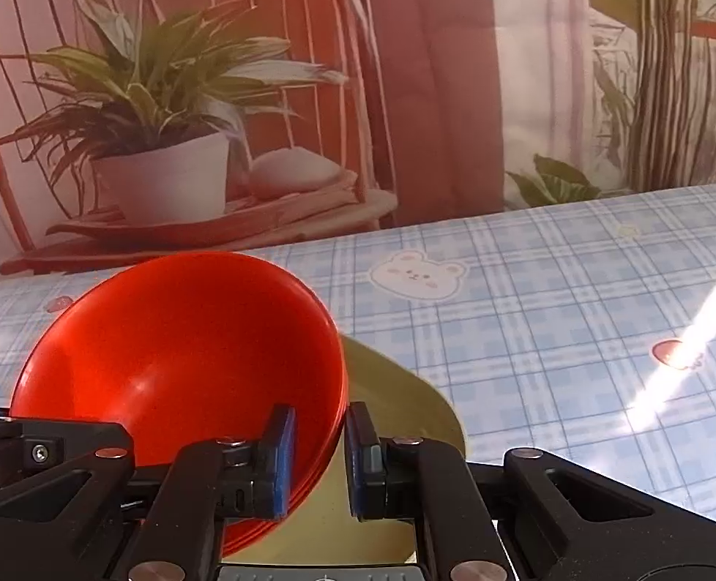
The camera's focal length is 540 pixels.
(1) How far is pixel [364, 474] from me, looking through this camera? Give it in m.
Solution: 0.099 m
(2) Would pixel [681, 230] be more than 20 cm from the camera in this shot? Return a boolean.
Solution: true
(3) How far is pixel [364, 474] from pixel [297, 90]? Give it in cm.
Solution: 42.9 cm
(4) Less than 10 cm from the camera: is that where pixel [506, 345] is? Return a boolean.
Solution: false
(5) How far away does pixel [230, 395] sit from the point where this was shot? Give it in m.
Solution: 0.187 m
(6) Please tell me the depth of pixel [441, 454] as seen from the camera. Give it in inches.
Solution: 3.7 in
